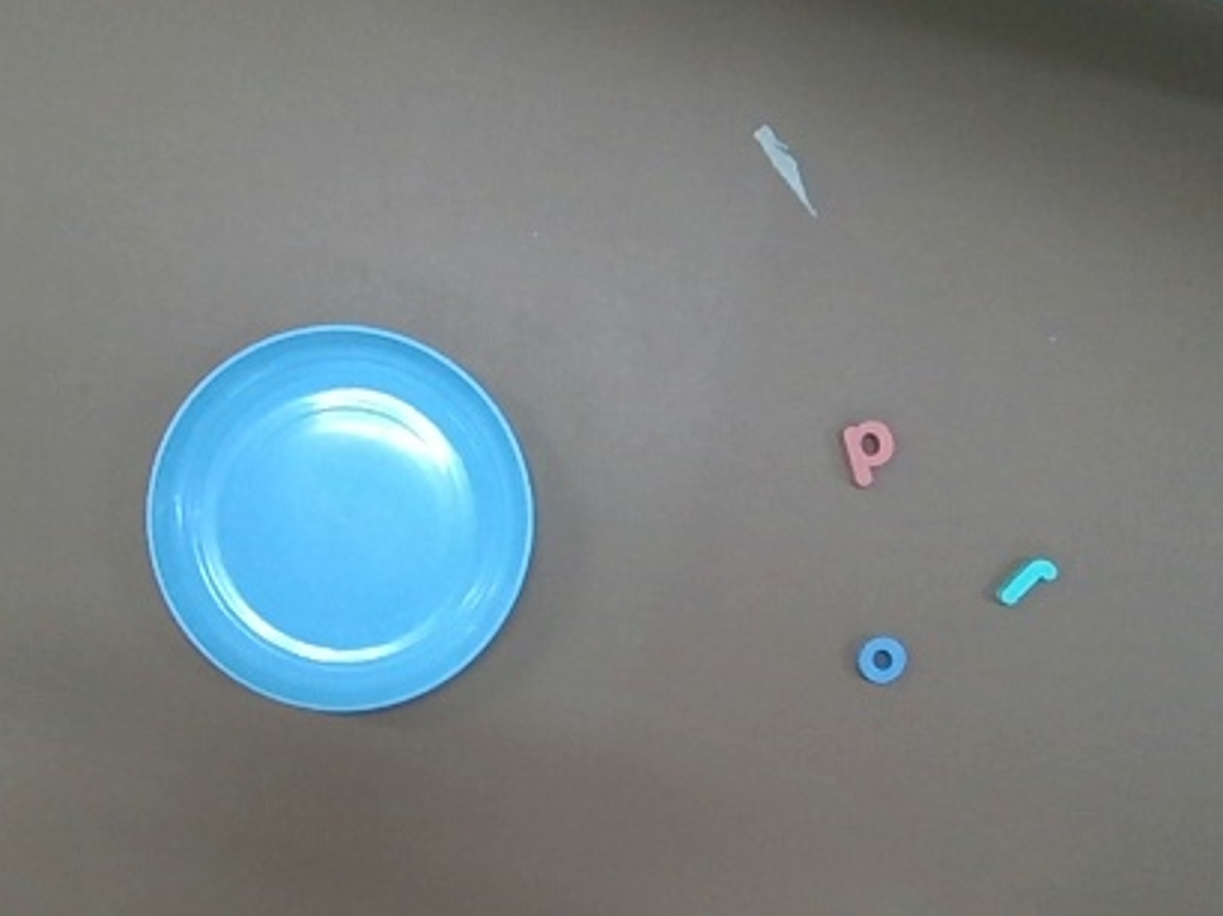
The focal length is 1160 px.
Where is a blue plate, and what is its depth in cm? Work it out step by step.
Pixel: (338, 484)
Endpoints: (167, 432), (512, 604)
Size in pixels = sqrt((512 - 167)^2 + (604 - 432)^2) = 385 px
True size: about 19.7 cm
Depth = focal length * true size / size in pixels = 1160 * 19.7 / 385 = 59.4 cm
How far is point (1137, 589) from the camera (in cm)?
62.1
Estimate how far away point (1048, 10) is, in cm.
59.8
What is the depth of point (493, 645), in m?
0.621
